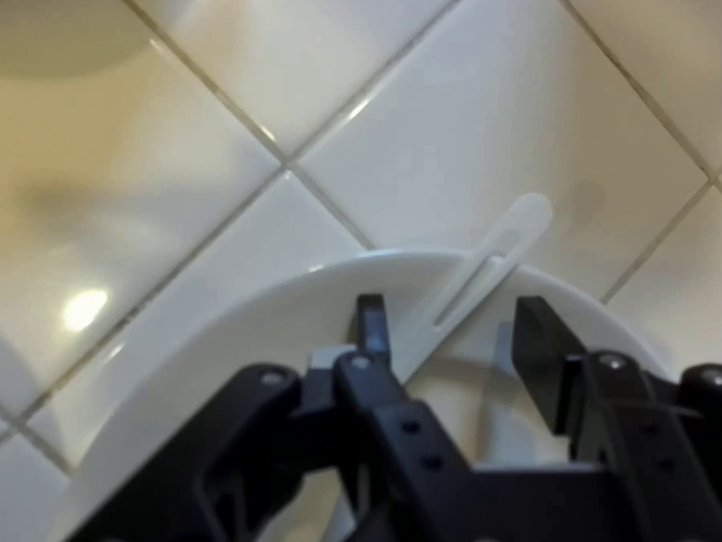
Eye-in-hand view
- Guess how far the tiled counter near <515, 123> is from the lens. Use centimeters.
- The tiled counter near <515, 123> sits about 20.8 cm away.
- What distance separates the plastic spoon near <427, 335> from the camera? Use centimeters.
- 19.1 cm.
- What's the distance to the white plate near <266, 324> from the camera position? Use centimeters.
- Close to 17.7 cm.
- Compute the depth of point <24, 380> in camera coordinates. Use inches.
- Somewhere near 6.8 in.
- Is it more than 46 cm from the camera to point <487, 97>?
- nope
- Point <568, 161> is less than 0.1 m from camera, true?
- nope
